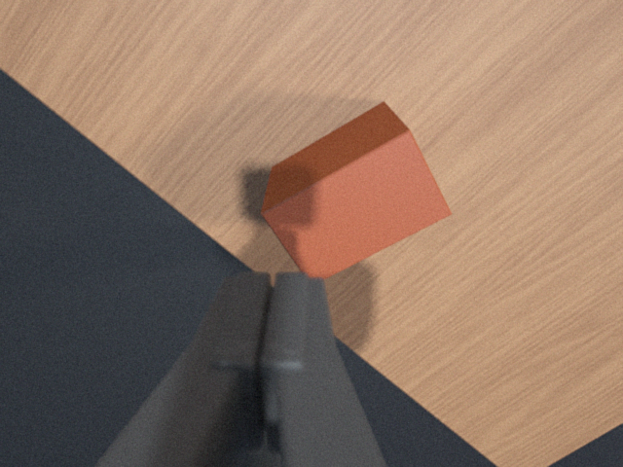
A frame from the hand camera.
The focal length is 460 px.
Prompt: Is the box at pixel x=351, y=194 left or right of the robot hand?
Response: right

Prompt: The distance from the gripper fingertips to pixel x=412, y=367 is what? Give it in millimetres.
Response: 285

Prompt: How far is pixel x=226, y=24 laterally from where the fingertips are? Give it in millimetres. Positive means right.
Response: -44

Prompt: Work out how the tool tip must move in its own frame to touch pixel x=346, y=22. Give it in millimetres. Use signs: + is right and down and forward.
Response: (22, -41, 199)

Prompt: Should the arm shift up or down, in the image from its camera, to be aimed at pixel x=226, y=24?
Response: up

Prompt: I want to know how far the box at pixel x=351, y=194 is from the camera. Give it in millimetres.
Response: 212

